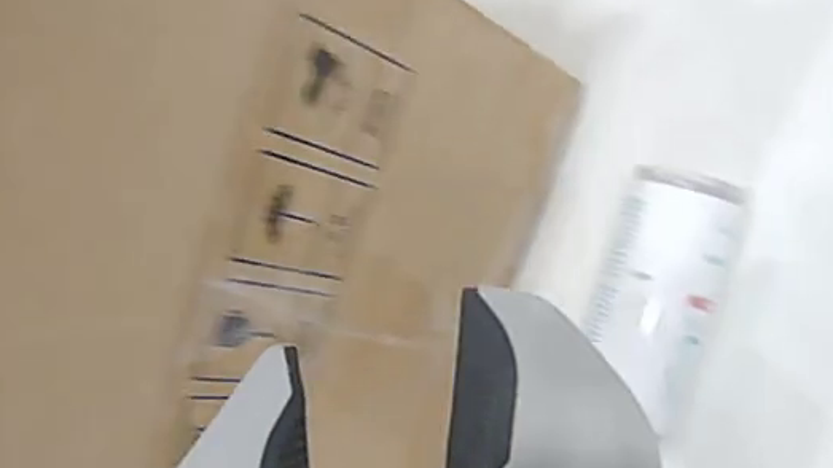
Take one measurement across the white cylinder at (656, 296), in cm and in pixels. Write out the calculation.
Physical size ≈ 4.1 cm
Opposite edges: (600, 277), (713, 316)
Size in the image = √((713 − 600)² + (316 − 277)²) = 120 px
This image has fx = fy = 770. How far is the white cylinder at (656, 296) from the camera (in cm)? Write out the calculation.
Distance = focal length × physical size / size in the image = 770 × 4.1 / 120 = 26.3 cm
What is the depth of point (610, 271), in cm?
27.5
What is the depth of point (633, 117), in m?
0.309
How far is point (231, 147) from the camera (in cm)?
20.8
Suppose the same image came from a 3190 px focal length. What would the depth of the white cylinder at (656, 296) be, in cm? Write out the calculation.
Distance = focal length × physical size / size in the image = 3190 × 4.1 / 120 = 109.0 cm
